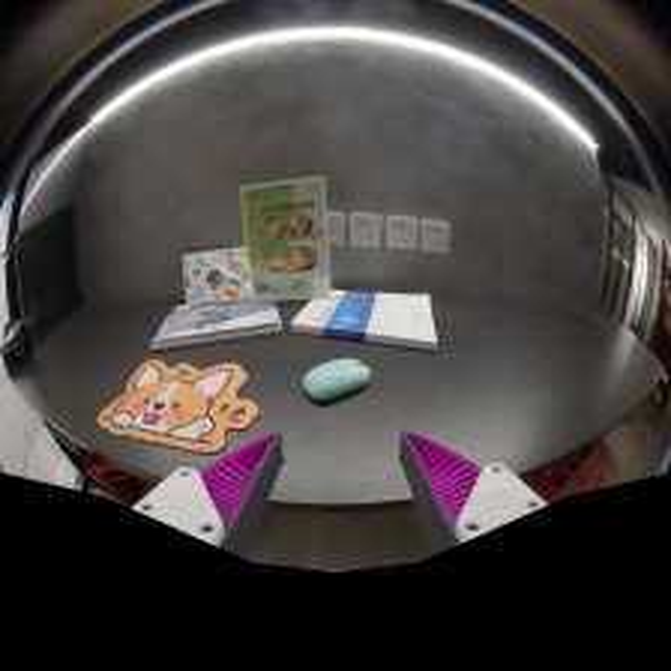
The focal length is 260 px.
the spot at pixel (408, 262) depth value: 28 inches
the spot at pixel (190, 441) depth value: 11 inches
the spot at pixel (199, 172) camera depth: 23 inches
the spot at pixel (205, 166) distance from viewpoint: 22 inches
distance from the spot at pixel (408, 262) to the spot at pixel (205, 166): 26 inches
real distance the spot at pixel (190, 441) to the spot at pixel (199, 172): 28 inches
